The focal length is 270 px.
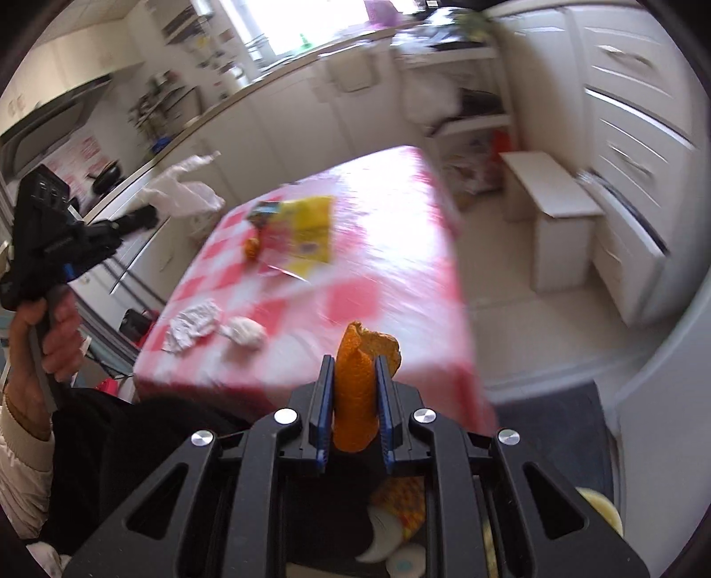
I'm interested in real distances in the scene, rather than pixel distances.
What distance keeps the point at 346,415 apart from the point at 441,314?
0.135 m

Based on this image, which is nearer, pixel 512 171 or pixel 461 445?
pixel 461 445

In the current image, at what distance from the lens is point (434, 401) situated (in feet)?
0.616

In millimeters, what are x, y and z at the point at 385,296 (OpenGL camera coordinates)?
(29, 1, -254)

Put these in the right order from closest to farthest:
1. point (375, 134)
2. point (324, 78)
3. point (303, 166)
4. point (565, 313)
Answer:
point (565, 313) → point (324, 78) → point (375, 134) → point (303, 166)

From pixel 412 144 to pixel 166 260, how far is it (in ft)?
4.766

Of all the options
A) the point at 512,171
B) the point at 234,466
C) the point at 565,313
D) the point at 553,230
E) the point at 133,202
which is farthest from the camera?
the point at 512,171

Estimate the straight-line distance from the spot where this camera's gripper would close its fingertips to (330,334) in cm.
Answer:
12.1

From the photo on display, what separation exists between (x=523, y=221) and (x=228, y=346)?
3.220ft

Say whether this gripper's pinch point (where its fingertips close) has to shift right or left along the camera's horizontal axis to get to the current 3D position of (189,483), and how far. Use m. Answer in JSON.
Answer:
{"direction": "left", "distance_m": 0.041}

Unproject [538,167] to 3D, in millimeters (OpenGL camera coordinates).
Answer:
(524, 372, -586)

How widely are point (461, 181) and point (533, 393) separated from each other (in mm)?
846

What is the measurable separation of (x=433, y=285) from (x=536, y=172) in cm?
63.7

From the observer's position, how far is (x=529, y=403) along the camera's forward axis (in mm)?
472

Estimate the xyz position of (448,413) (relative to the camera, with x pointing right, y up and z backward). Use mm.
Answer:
(71, -88, -188)

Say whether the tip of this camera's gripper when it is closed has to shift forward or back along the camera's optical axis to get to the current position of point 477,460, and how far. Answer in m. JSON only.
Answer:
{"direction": "back", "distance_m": 0.066}

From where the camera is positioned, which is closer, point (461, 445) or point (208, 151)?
point (461, 445)

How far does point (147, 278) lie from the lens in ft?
3.805

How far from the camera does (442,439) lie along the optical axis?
67 millimetres

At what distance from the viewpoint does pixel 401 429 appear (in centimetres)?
7.6

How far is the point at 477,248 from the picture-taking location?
2.718ft

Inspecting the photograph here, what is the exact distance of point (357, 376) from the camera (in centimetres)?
10.8

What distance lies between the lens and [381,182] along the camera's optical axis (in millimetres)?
426

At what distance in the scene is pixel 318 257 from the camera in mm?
331

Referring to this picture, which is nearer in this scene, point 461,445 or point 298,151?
point 461,445

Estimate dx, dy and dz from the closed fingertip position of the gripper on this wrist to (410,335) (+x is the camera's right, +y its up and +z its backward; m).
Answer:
(0.043, 0.007, -0.084)

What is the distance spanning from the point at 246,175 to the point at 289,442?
153.8 centimetres
